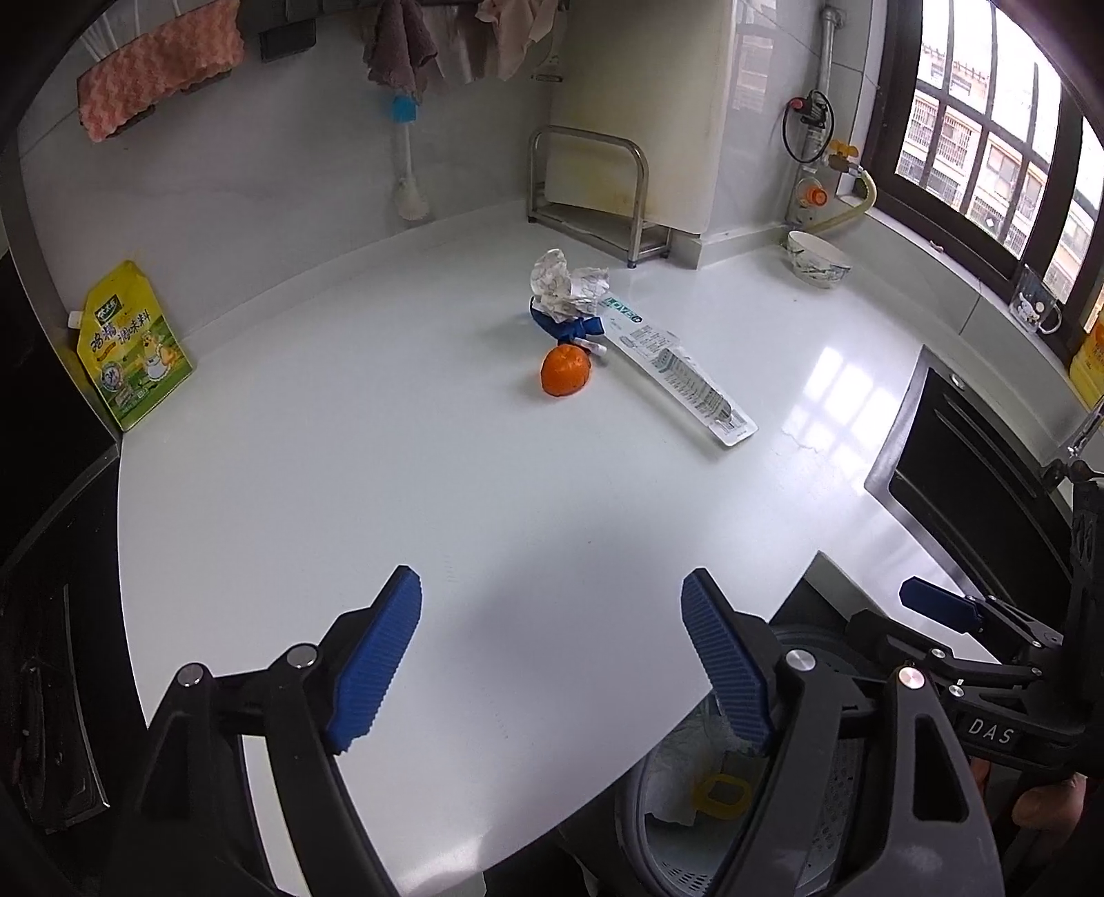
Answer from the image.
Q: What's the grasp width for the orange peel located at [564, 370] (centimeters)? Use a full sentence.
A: The real-world width of the orange peel located at [564, 370] is close to 4.0cm.
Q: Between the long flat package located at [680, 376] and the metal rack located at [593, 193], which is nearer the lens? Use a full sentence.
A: Of the long flat package located at [680, 376] and the metal rack located at [593, 193], the one nearer the lens is the long flat package.
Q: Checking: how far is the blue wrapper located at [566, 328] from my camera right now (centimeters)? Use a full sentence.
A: Measured from the camera, the blue wrapper located at [566, 328] is 37.5cm away.
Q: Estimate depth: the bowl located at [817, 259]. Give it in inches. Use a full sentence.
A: From the viewpoint of this photo, the bowl located at [817, 259] is 19.0in away.
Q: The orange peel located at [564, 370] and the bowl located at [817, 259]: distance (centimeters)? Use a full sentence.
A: The distance separating the orange peel located at [564, 370] and the bowl located at [817, 259] is roughly 46.9cm.
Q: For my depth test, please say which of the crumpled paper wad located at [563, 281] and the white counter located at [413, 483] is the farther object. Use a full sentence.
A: Between the crumpled paper wad located at [563, 281] and the white counter located at [413, 483], the one lying at greater depth is the crumpled paper wad.
